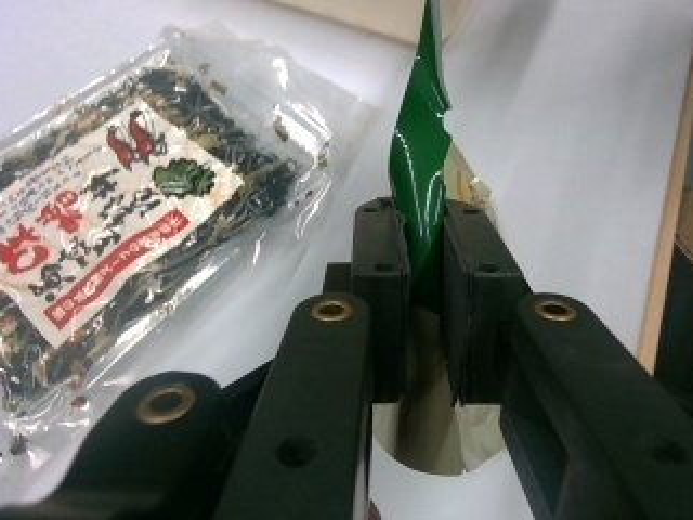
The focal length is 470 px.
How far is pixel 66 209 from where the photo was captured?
258 mm

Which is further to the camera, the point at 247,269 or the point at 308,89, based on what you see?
the point at 308,89

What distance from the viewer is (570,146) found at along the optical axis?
0.274m

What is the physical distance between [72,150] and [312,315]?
10.26 inches

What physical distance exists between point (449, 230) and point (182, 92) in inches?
9.75

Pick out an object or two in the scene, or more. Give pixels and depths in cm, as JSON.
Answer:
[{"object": "pouch", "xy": [419, 139], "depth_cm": 10.7}]

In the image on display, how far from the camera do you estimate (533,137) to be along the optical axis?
27.8 cm

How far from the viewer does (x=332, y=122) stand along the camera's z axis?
276 millimetres

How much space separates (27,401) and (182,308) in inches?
2.94

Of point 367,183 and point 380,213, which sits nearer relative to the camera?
point 380,213

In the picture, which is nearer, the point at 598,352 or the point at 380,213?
the point at 598,352

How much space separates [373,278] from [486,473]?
157 millimetres

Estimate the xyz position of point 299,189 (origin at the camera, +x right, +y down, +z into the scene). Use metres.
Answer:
(-0.024, -0.037, 0.254)

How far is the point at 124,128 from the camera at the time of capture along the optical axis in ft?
0.934

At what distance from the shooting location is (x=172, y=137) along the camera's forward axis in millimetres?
275

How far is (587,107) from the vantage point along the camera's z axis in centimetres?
28.6

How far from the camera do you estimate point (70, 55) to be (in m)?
0.335

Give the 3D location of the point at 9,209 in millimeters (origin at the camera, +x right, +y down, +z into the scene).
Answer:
(-177, -27, 263)
